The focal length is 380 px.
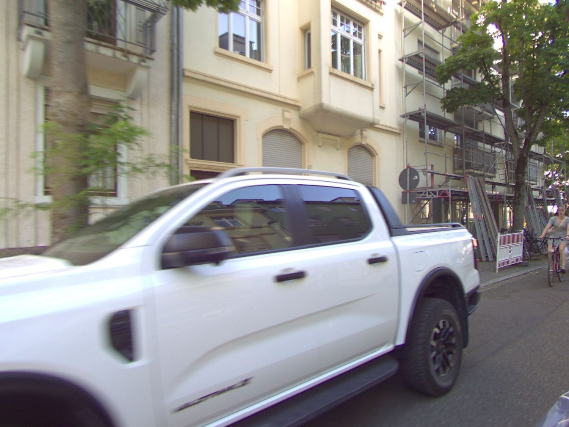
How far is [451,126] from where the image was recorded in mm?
15815

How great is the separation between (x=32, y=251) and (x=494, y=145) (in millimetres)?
21988

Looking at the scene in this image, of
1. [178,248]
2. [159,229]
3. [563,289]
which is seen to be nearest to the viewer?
[159,229]

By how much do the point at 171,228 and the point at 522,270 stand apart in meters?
11.8

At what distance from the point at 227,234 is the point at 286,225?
903 mm

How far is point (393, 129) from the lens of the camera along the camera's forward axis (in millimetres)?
13753

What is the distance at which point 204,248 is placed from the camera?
11.2ft

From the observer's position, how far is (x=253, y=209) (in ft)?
7.49

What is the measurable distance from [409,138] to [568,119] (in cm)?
881

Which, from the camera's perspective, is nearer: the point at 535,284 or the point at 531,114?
the point at 535,284

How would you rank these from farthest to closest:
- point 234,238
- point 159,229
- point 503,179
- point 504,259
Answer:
point 503,179
point 504,259
point 234,238
point 159,229

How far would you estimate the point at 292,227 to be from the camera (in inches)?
94.9

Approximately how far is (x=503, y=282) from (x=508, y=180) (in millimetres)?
11234

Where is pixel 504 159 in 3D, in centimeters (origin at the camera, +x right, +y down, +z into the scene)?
(1221, -288, 2138)

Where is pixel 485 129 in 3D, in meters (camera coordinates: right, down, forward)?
(10.22, -4.11, 19.52)

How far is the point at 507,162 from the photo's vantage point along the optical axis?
21.7 metres

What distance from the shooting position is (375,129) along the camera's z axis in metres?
13.0

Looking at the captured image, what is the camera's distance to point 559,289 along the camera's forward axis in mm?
8127

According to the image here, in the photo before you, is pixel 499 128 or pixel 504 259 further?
pixel 499 128

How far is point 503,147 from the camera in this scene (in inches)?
840

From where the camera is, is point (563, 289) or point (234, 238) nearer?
point (234, 238)

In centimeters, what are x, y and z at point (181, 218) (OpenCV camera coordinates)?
(-54, 3, 194)

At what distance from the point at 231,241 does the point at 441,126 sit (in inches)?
603
